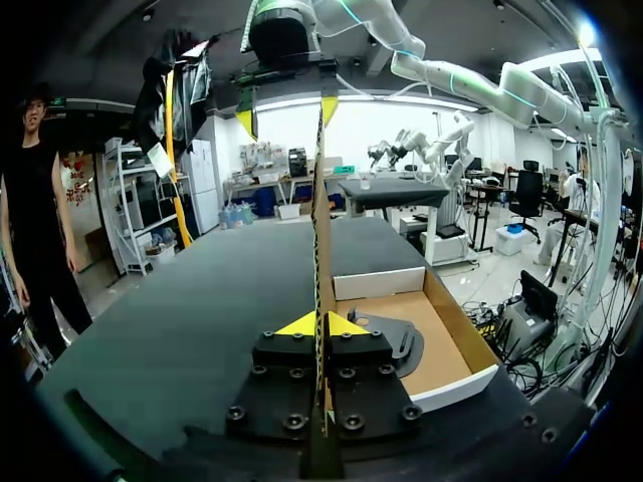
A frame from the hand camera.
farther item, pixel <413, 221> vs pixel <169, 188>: Pixel <169, 188>
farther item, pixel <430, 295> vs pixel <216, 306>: Pixel <216, 306>
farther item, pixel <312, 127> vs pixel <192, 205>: Pixel <312, 127>
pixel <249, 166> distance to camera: 16 ft
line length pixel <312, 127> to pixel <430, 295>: 16 ft
